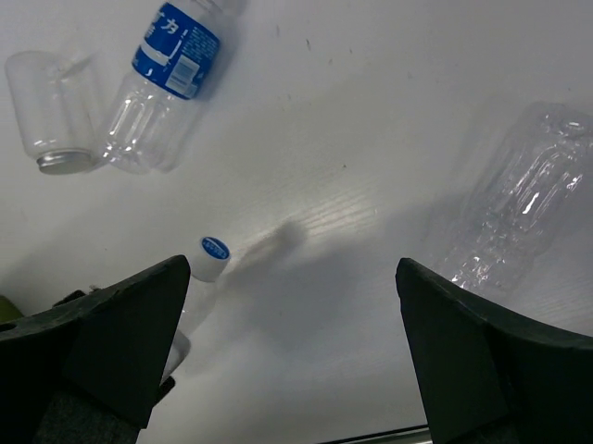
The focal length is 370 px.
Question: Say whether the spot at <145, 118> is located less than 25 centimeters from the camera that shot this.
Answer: No

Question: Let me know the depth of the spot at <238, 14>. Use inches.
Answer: Around 14.0 inches.

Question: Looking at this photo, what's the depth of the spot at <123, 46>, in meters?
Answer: About 0.411 meters.

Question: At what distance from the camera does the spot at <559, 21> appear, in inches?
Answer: The spot at <559, 21> sits about 10.4 inches away.

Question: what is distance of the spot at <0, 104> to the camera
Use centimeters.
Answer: 49.3 centimeters or so.

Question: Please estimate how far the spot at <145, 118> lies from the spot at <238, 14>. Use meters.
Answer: Looks like 0.153 meters.

